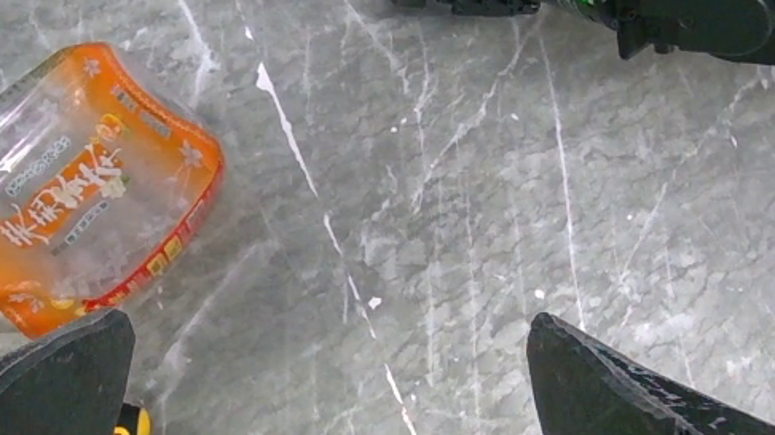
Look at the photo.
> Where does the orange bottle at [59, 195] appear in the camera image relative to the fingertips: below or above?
Above
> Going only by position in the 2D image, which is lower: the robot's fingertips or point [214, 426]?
Point [214, 426]
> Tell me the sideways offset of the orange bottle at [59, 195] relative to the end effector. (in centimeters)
Left by 14.6 cm
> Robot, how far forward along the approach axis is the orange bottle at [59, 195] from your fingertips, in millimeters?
Around 157 mm
